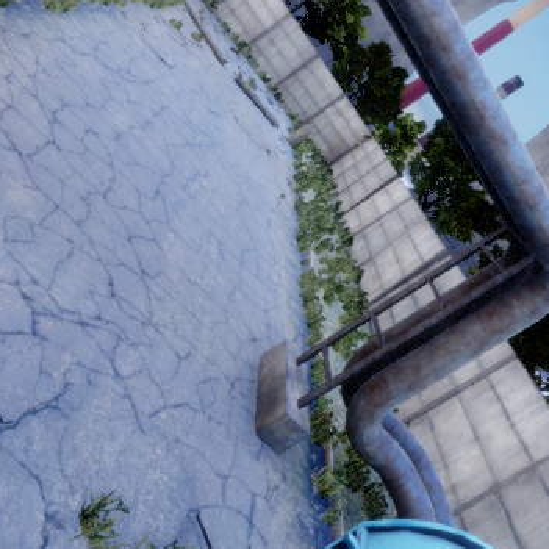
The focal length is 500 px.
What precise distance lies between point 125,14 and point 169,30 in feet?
12.3

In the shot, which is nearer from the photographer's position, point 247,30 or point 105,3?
point 105,3

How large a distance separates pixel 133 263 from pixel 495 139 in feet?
17.2

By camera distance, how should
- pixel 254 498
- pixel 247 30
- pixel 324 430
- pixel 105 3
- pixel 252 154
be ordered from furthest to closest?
pixel 247 30
pixel 252 154
pixel 105 3
pixel 324 430
pixel 254 498

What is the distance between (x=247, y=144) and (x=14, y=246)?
12.6 meters

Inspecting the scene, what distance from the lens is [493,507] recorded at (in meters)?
10.2

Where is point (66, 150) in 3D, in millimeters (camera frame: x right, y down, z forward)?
(-2958, -1859, 7822)

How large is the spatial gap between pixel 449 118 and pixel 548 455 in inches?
305

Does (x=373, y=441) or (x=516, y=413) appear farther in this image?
(x=516, y=413)

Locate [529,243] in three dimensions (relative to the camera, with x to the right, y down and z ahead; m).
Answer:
(3.60, -0.44, 6.54)

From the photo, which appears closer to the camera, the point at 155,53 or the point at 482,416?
the point at 482,416

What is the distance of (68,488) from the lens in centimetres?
489

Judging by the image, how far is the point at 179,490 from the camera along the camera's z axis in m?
5.78

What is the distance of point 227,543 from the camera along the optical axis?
6034 millimetres

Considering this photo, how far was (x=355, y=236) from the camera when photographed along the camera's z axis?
76.4 ft

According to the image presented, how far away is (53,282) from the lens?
20.1 ft

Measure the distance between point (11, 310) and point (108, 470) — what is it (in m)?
1.80

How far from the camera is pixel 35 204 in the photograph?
21.7 ft

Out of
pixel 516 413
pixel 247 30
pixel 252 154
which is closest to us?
pixel 516 413

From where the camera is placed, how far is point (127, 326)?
22.1 feet

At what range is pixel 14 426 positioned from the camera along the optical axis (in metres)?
4.81

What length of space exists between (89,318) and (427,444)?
938 cm

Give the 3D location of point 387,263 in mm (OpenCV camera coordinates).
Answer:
(4582, -483, 19587)
